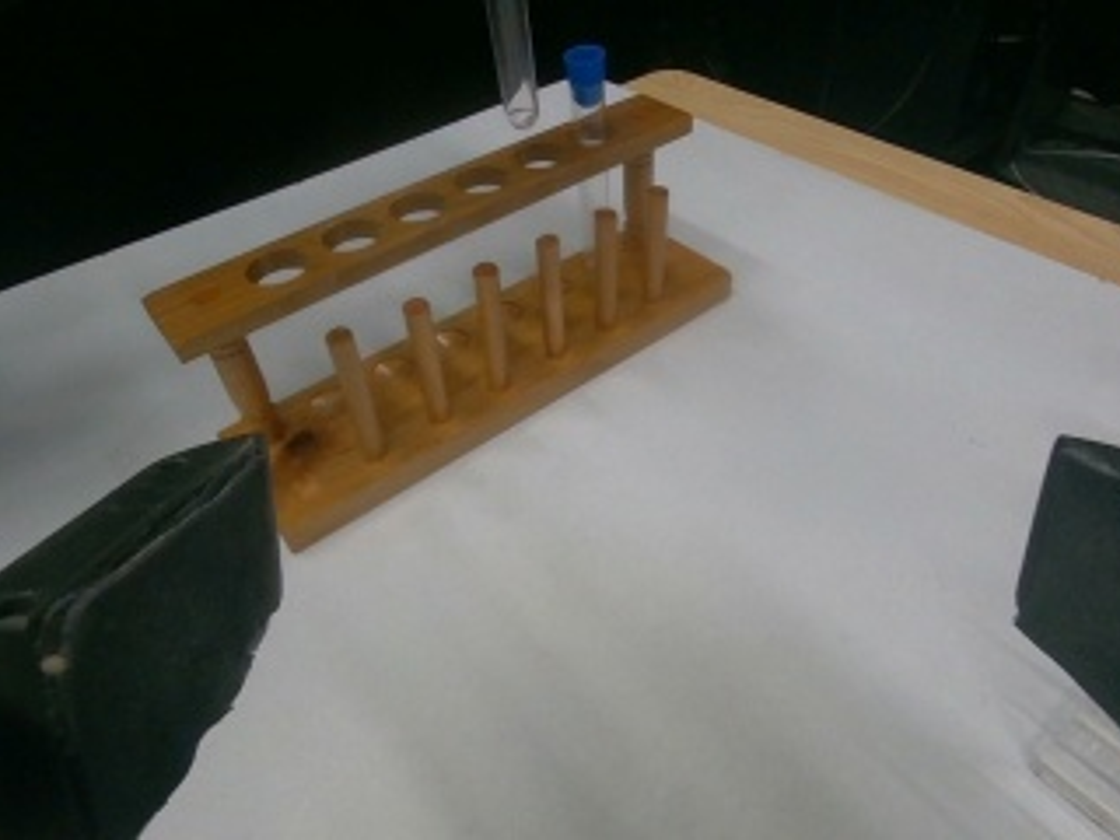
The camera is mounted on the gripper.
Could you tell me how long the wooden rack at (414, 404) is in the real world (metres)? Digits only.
0.215

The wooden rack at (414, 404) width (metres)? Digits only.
0.104

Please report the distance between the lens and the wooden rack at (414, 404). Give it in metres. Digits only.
0.320

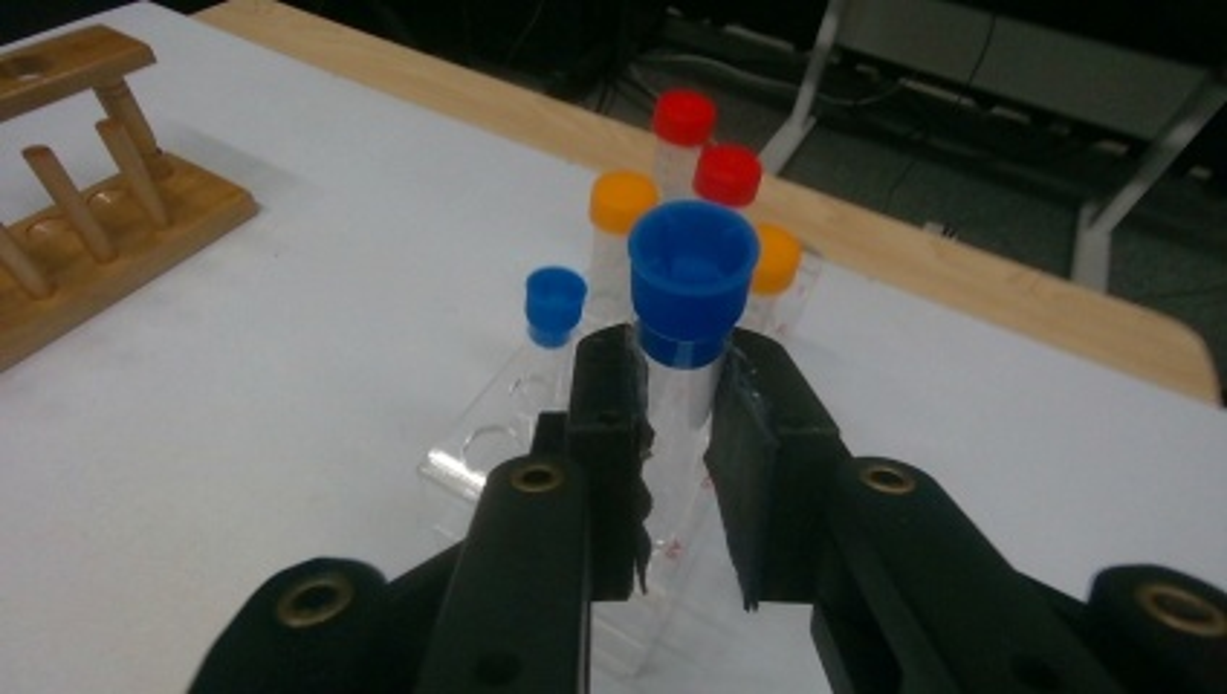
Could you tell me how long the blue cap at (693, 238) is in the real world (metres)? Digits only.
0.020

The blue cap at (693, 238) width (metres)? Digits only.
0.012

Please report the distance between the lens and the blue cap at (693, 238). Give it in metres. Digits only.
0.070

